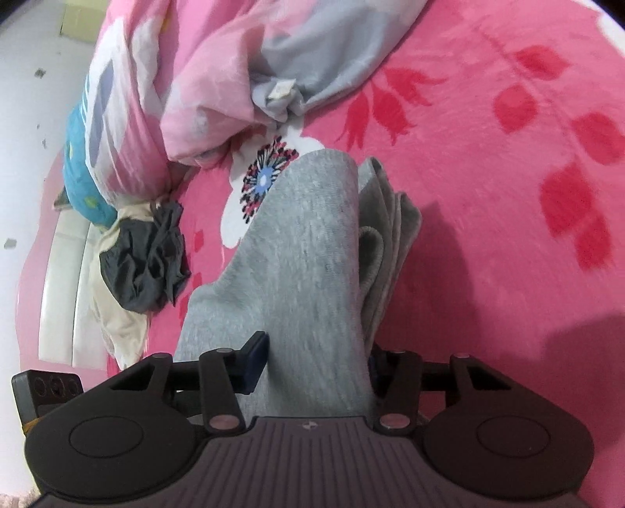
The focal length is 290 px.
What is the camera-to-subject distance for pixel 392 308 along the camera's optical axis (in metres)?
0.24

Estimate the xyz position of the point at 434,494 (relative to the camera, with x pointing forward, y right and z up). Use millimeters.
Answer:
(37, 21, -39)

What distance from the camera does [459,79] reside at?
0.20 metres

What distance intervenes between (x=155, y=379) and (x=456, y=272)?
8.11 inches

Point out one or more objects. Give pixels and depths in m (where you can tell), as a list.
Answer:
- crumpled dark cloth [149,262]: 0.591 m
- pink blanket [488,176]: 0.189 m
- grey garment [301,258]

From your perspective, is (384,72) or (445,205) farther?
(384,72)

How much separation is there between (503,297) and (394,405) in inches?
6.34

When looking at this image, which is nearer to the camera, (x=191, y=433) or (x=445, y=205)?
(x=191, y=433)

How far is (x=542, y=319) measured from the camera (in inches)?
5.94

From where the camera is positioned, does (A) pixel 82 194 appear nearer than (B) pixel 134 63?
No

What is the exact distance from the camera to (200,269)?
0.53 metres

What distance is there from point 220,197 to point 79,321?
1.18 meters

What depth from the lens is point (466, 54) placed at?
7.72 inches

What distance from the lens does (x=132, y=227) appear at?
0.66 metres

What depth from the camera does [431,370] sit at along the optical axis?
83mm

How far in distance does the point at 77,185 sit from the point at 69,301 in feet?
2.40

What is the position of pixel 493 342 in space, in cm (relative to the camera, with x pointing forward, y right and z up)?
(17.4, 12.8, -5.0)

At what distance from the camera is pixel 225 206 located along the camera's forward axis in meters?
0.48
